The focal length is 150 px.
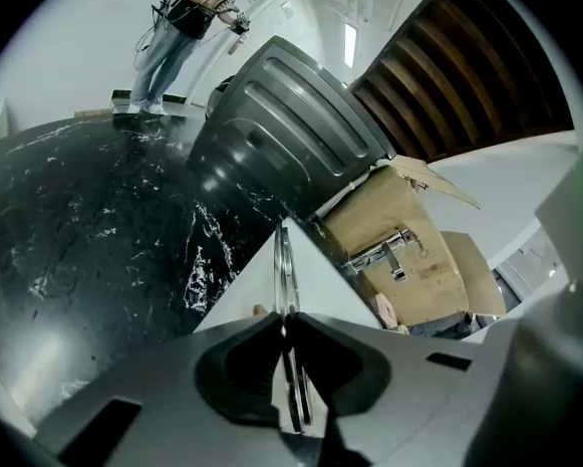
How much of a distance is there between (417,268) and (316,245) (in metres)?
0.324

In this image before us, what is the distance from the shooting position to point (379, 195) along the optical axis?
38.7cm

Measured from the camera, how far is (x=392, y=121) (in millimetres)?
1412

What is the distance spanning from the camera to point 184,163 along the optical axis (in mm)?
158

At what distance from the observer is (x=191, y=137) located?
0.647 feet

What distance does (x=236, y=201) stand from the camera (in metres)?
0.195

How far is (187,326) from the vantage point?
0.080m

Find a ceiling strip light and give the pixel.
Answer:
(348, 44)

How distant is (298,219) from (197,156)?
0.708 feet

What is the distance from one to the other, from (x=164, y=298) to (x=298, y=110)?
1.715 feet

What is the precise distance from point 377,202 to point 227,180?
0.375 metres

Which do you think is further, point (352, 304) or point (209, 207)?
point (352, 304)

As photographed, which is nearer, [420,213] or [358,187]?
[420,213]

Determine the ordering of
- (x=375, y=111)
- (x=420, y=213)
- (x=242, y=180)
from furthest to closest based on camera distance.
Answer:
(x=375, y=111) → (x=420, y=213) → (x=242, y=180)

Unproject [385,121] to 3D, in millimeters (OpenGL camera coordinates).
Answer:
(1145, 1361, -1443)

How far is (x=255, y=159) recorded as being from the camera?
0.329 m

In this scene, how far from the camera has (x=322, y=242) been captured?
0.339m

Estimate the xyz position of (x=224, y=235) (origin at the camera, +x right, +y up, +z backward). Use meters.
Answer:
(-0.070, -0.002, -0.150)
